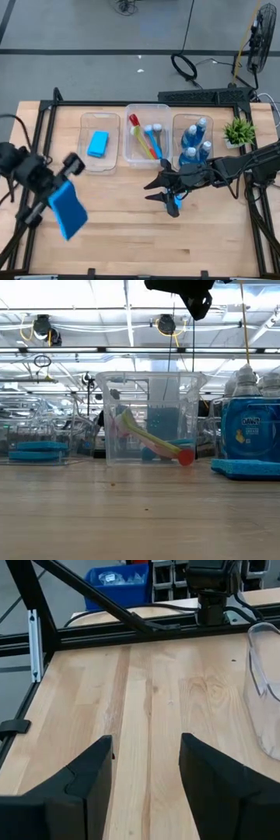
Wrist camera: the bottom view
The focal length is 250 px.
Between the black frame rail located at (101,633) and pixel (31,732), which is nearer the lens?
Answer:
pixel (31,732)
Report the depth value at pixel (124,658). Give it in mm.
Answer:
530 mm.
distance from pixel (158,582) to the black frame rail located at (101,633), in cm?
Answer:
It's about 175.6 cm.
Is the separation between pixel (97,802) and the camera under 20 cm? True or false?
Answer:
true
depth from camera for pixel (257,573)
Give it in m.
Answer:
1.954 m, roughly.
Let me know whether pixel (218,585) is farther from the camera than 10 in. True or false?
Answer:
true
